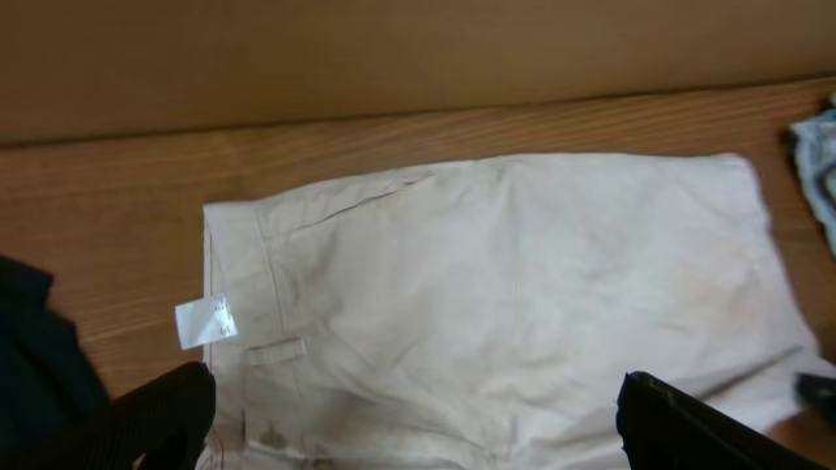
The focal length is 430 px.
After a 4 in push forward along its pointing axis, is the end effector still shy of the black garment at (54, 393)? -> yes
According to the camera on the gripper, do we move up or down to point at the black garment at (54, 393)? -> Head down to aim at the black garment at (54, 393).
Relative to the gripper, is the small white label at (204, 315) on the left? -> yes
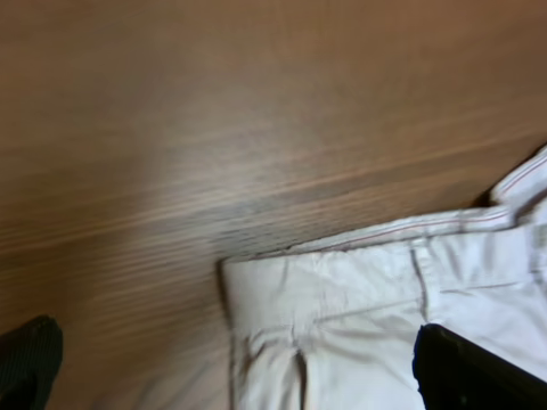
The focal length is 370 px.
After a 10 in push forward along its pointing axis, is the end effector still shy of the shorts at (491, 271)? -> no
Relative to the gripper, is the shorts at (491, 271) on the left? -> no
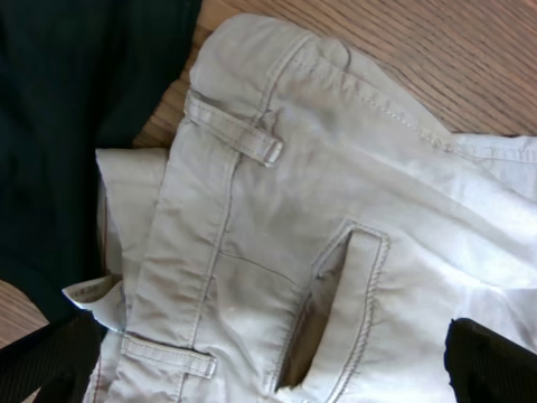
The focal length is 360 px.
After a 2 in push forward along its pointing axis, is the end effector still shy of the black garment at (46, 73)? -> yes
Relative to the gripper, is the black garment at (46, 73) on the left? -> yes
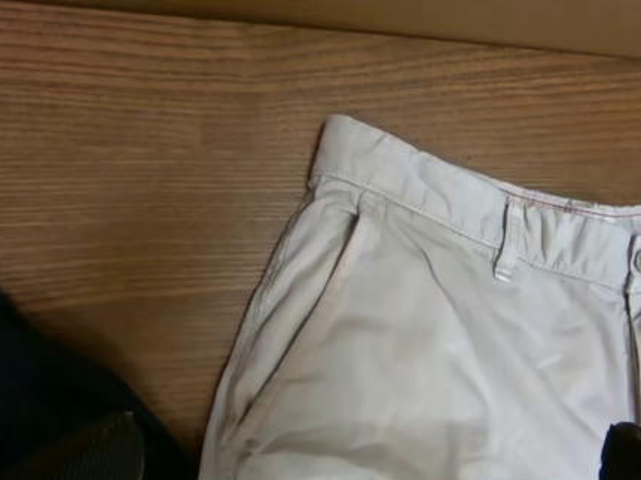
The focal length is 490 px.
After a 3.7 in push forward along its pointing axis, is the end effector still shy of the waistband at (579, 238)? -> yes
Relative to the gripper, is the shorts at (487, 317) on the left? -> no
